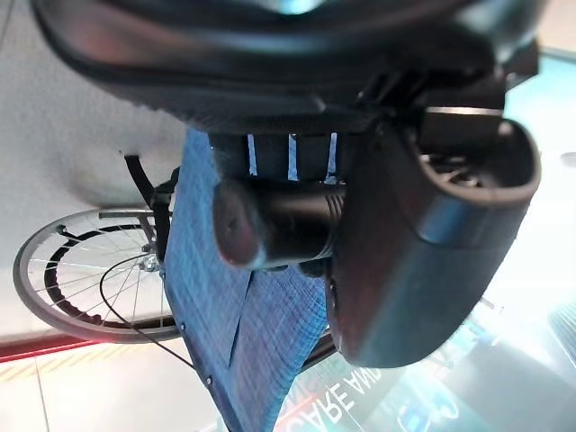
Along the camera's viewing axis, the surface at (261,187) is 0.09 metres out.
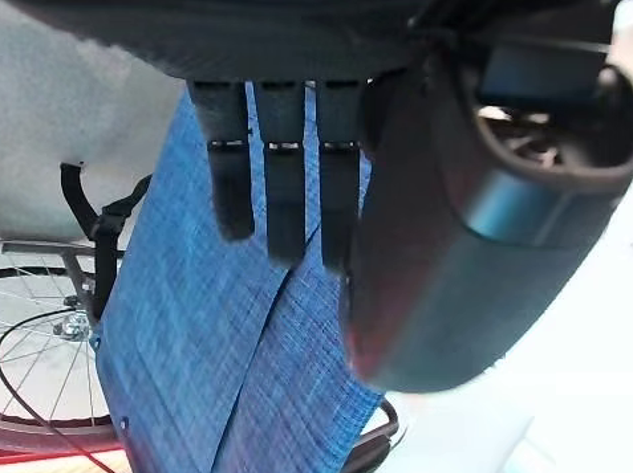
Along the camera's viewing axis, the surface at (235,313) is 0.43 metres out.
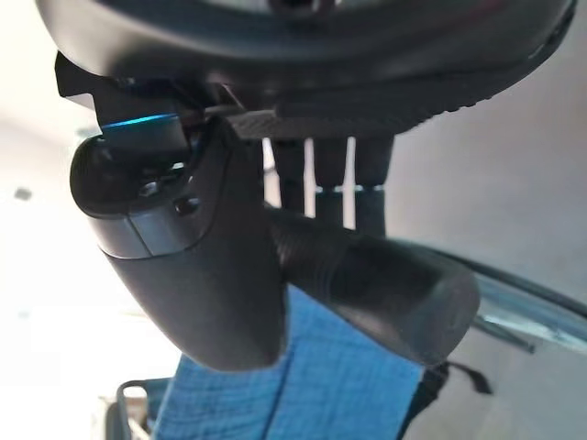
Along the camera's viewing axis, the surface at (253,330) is 0.08 metres out.
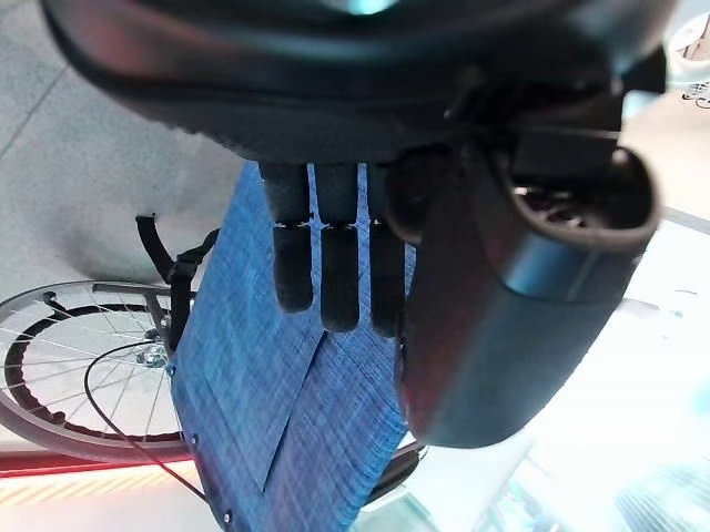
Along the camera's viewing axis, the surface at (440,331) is 0.06 metres out.
